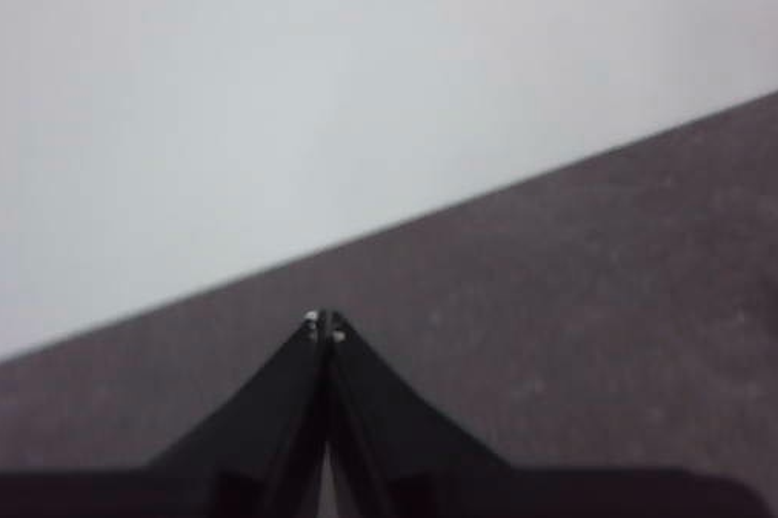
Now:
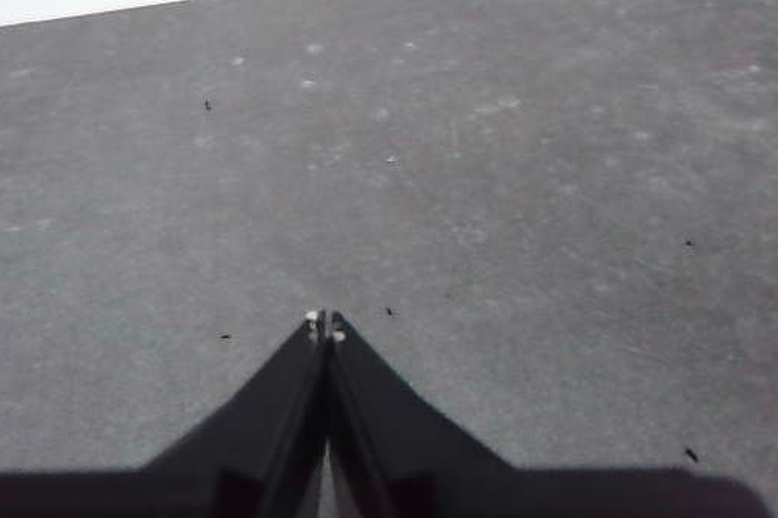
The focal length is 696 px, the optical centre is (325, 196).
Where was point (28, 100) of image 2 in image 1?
[116, 432]
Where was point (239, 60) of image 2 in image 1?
hidden
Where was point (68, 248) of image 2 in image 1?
out of view
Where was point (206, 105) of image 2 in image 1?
hidden
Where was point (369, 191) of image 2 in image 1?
hidden
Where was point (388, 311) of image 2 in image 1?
out of view
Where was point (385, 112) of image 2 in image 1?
hidden
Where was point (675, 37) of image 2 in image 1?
[666, 287]
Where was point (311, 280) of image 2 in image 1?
out of view
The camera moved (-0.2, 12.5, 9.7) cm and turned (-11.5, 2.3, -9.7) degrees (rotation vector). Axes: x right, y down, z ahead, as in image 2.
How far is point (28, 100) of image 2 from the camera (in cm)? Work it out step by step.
In image 1: (116, 432)
Lens distortion: small
With the camera's turn undone = (116, 432) rotated by (11.5, -2.3, 9.7) degrees = (70, 248)
Disparity in y = 248 - 100 = 148 px
Pixels from centre = 248 - 196 = 52 px
Depth = (focal length · move down - pixels from centre · move ahead) / disparity = (696 · 12.5 - 52 · 9.7) / 148 = (8700 - 504.4) / 148 = 8195.6 / 148 = 55.4 cm
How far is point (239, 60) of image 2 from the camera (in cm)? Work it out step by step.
In image 1: hidden, so can't triangulate
Depth ≈ 58.5 cm
